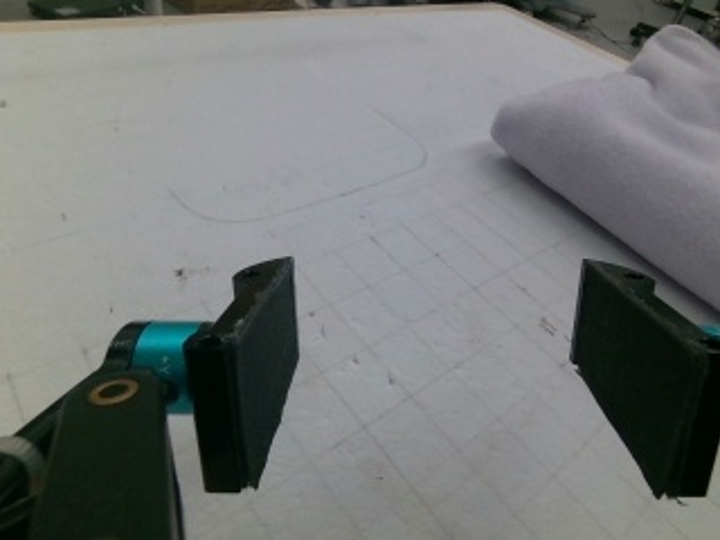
Question: If I'm looking through this camera, how far away is the point at (505, 462)? Report lengths in inches. Write numbers in words.
Answer: Six inches.

Question: If I'm looking through this camera, how far away is the point at (23, 271)? Report lengths in inches. Write numbers in words.
Answer: Seven inches.

Question: If I'm looking through this camera, how far away is the point at (271, 61)? Report lengths in inches. Write numbers in words.
Answer: Fourteen inches.

